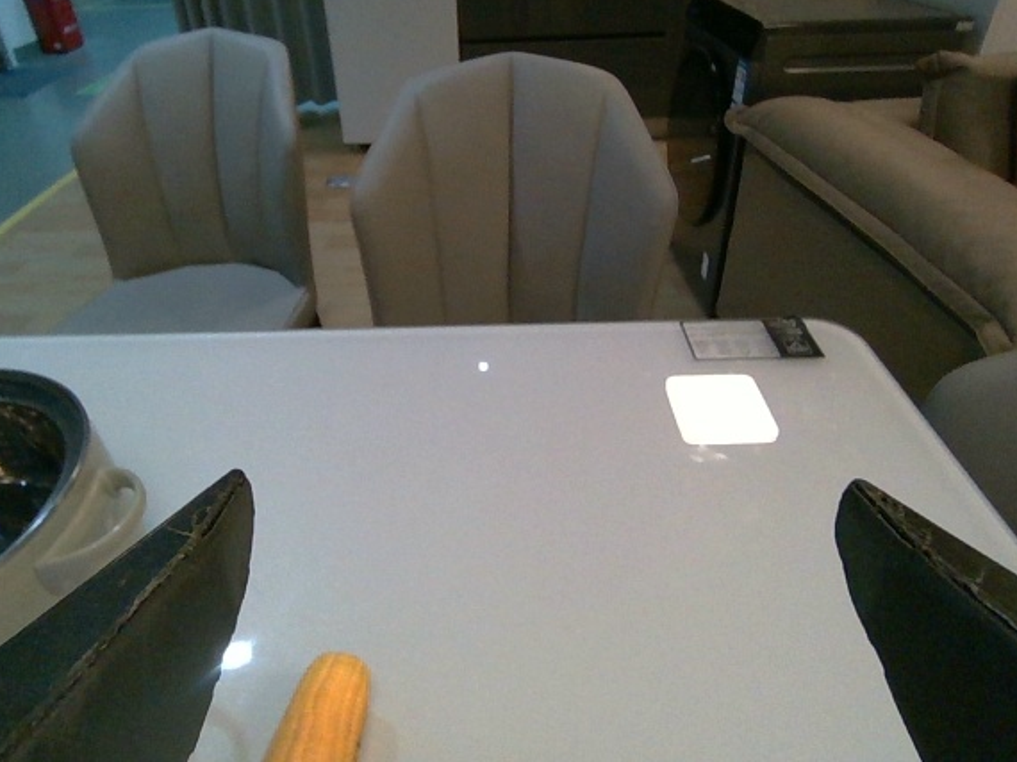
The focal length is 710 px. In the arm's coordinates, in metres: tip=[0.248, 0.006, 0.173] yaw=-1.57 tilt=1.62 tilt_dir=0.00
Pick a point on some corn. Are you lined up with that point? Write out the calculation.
Corn: at (320, 727)
Where the gripper would land, going straight down: below the picture
Gap right in the picture ≈ -0.104 m
Gap up in the picture ≈ 0.159 m
Picture right, in the arm's axes = (cos(yaw), sin(yaw)) = (cos(-1.57), sin(-1.57)) = (0.001, -1.000)
Picture up, in the arm's axes = (-sin(yaw), cos(yaw)) = (1.000, 0.001)
Move = gap right * picture right + gap up * picture up = -0.104 * (0.001, -1.000) + 0.159 * (1.000, 0.001) = (0.159, 0.104) m
Goal = tip + move = (0.248, 0.006) + (0.159, 0.104) = (0.407, 0.110) m
Distance to move = sqrt(0.159^2 + 0.104^2) = 0.190 m
Lined up (within 0.02 m)? 0.190 >= 0.02, so no
